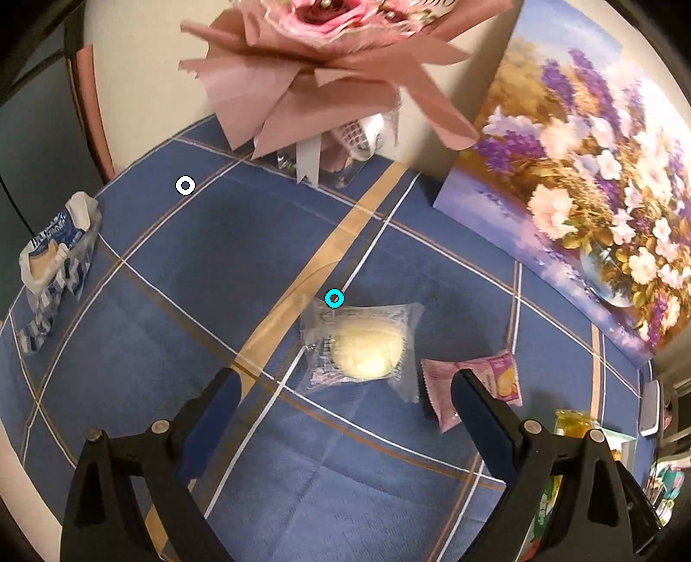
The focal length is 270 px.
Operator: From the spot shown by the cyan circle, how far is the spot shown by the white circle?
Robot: 27.1 cm
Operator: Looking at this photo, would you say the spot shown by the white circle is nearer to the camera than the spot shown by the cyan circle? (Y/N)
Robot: N
